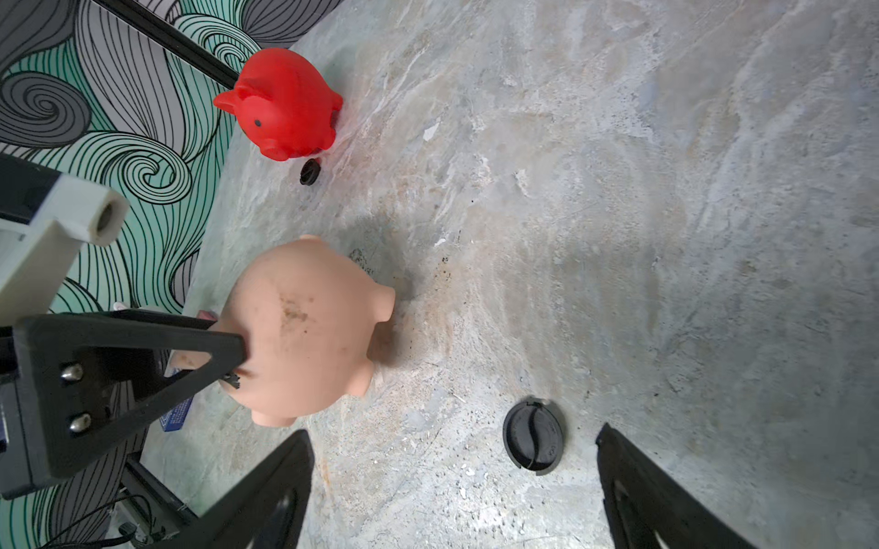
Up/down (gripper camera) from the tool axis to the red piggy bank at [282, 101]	up
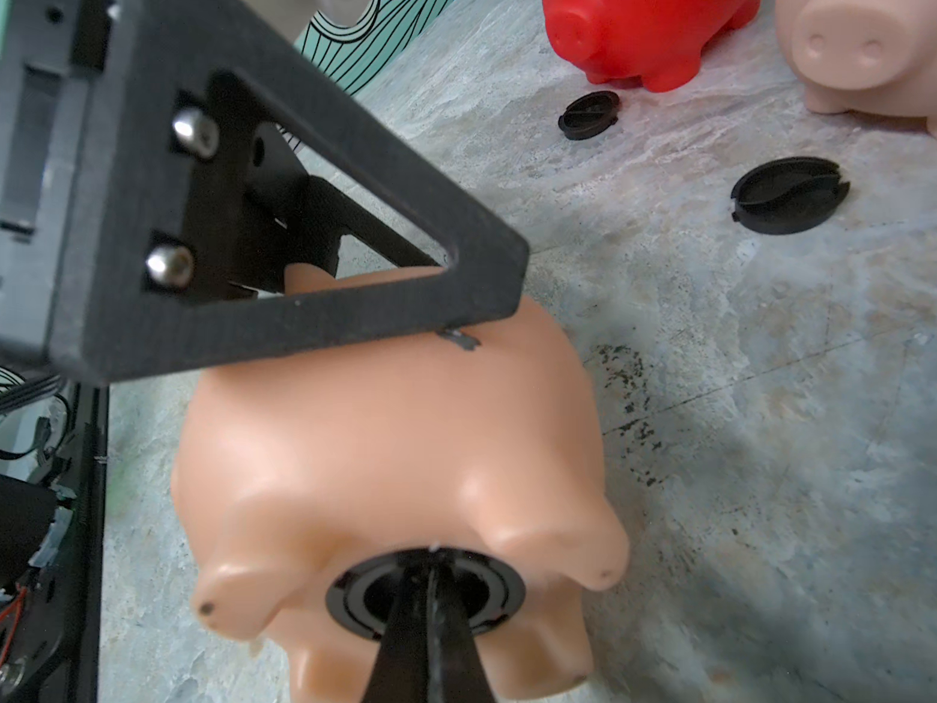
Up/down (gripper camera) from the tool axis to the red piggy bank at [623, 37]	up
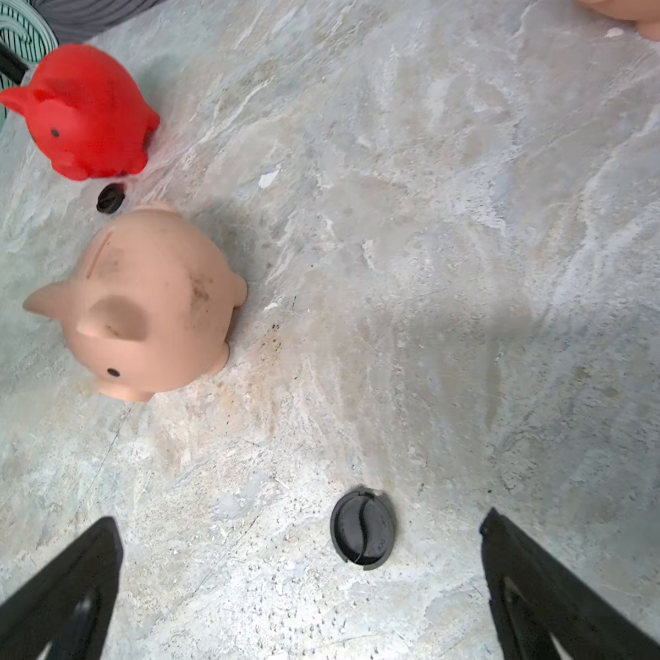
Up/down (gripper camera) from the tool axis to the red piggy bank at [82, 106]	up
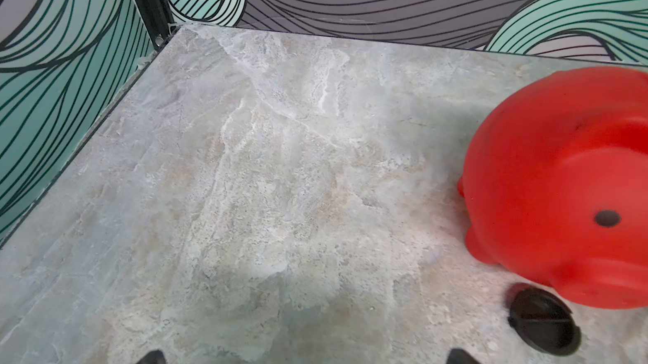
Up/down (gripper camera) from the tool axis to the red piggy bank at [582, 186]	up
